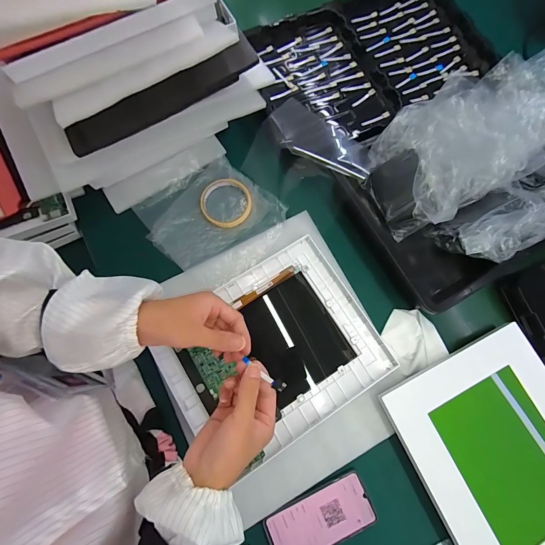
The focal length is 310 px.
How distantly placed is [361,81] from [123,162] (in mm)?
457

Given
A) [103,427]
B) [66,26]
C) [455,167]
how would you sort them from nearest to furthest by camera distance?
[103,427], [66,26], [455,167]

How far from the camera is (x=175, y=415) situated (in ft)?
1.488

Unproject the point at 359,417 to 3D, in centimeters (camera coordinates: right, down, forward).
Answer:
(13.4, 22.0, 45.7)

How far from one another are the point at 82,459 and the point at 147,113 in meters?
0.389

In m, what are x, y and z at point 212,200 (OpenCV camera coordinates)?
(-0.103, -0.130, 0.567)

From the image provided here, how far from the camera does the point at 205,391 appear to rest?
1.539 feet

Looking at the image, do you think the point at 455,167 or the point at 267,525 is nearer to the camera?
the point at 267,525

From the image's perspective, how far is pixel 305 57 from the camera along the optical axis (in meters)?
0.611

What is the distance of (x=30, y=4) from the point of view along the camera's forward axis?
0.319m

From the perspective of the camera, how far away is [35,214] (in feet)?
1.781

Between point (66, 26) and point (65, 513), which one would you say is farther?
point (66, 26)

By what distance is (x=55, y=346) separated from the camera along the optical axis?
0.976 feet

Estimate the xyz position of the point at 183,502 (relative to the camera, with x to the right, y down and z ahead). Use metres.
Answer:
(-0.072, 0.190, 0.261)

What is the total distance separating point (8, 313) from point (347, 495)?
46.0cm

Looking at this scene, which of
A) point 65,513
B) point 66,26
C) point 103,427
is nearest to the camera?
point 65,513

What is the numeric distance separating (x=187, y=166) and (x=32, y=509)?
49.2 centimetres

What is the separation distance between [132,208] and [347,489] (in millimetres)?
565

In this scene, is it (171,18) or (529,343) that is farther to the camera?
(529,343)

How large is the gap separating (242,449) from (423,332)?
1.096 ft

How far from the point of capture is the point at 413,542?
0.418 meters

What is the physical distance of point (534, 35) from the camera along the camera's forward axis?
2.052ft

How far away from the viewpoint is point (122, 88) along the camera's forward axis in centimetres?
36.6
